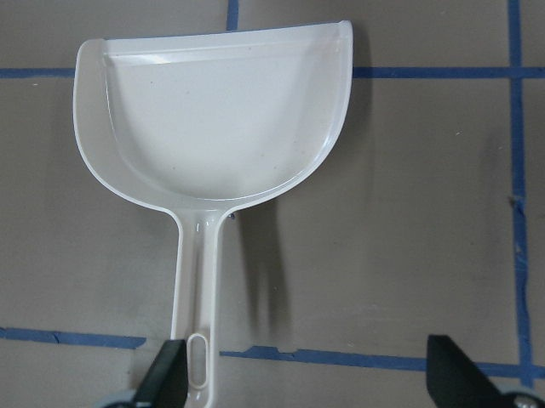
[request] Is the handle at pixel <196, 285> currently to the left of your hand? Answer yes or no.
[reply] yes
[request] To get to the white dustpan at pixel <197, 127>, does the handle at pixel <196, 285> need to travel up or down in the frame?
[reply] up
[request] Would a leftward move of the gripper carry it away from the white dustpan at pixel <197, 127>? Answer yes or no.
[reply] no
